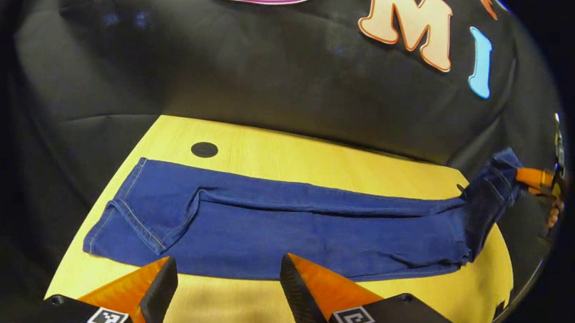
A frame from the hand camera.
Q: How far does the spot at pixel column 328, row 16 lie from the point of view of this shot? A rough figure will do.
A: Roughly 37 cm
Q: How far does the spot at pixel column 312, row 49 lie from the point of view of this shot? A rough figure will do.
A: Roughly 42 cm
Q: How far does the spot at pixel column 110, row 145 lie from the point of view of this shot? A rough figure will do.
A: Roughly 47 cm
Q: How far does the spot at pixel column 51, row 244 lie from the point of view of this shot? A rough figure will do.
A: Roughly 35 cm
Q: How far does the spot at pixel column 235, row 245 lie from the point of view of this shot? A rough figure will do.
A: Roughly 27 cm
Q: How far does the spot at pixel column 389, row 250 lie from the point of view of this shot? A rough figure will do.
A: Roughly 33 cm
